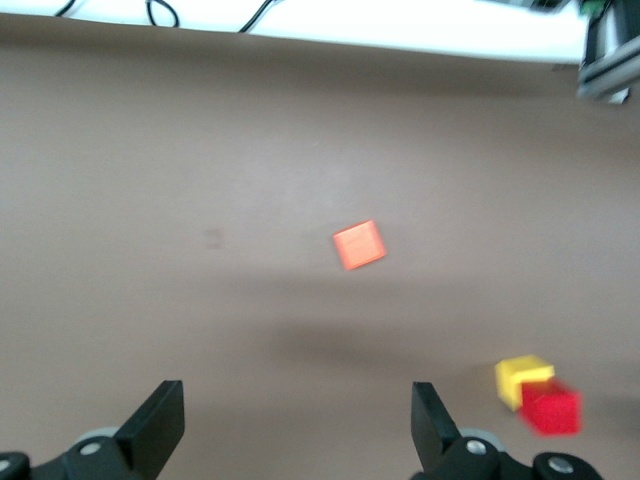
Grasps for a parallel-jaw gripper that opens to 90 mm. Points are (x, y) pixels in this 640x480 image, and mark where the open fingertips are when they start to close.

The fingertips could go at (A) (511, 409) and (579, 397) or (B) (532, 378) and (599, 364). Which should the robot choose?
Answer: A

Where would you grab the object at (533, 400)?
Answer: [[530, 433], [557, 374]]

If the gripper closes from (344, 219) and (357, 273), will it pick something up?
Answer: Yes

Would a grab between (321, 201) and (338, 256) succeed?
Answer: No

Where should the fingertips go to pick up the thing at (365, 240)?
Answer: [[333, 253], [382, 234]]

